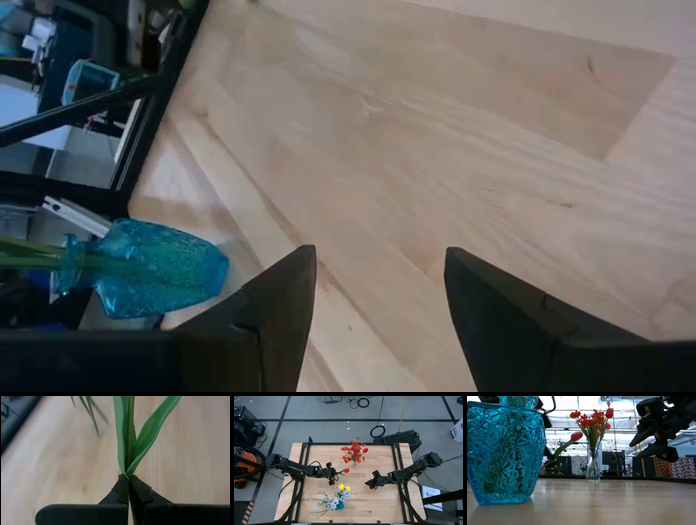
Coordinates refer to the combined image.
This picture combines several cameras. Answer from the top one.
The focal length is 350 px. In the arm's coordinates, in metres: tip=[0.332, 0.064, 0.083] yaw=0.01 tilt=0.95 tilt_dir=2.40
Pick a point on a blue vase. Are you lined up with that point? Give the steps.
Blue vase: at (147, 270)
Going straight down, the gripper lands at: (502, 266)
Error right in the picture ≈ -0.245 m
Error up in the picture ≈ 0.000 m
Picture right, in the arm's axes = (cos(yaw), sin(yaw)) = (cos(0.01), sin(0.01)) = (1.000, 0.010)
Picture up, in the arm's axes = (-sin(yaw), cos(yaw)) = (-0.010, 1.000)
Move = error right × picture right + error up × picture up = -0.245 × (1.000, 0.010) + 0.000 × (-0.010, 1.000) = (-0.245, -0.002) m
Target = tip + move = (0.332, 0.064) + (-0.245, -0.002) = (0.087, 0.062) m
Length of the move = √((-0.245)² + (-0.002)²) = 0.245 m
Lined up (within 0.02 m)? 0.245 ≥ 0.02, so no
